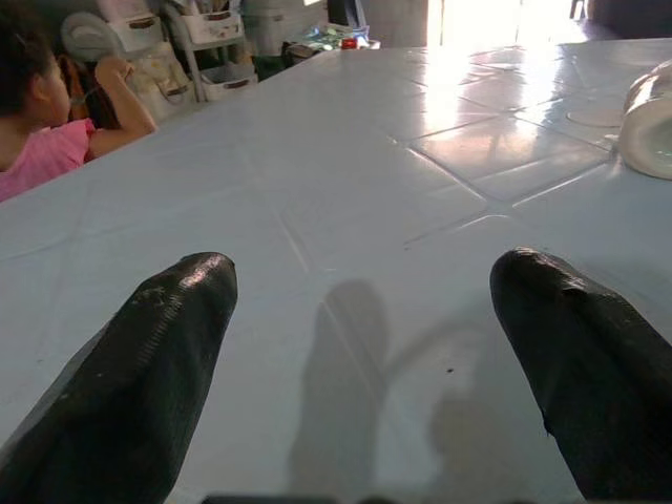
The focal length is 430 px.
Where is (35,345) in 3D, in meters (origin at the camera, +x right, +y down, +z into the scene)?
(-0.127, 0.040, 0.178)

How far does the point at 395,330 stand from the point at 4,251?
0.229m

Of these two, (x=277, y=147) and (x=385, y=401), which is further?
(x=277, y=147)

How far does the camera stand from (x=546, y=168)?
0.912 ft

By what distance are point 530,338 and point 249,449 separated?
0.092 metres

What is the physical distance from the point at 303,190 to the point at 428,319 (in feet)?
0.457

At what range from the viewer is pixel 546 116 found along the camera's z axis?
36.4cm

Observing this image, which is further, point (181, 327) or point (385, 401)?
point (385, 401)

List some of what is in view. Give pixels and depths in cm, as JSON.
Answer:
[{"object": "white bottle", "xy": [649, 121], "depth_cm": 24.0}]

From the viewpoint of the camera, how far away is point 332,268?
0.674 ft

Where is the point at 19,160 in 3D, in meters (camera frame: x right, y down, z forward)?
(-0.584, -0.166, 0.776)

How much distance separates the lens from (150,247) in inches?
9.27

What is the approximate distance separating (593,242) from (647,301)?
44mm

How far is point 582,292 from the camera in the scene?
0.075 m

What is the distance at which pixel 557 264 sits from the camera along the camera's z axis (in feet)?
0.296

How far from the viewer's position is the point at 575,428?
7.2 cm

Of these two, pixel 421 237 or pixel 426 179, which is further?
pixel 426 179

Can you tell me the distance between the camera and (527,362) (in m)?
0.088
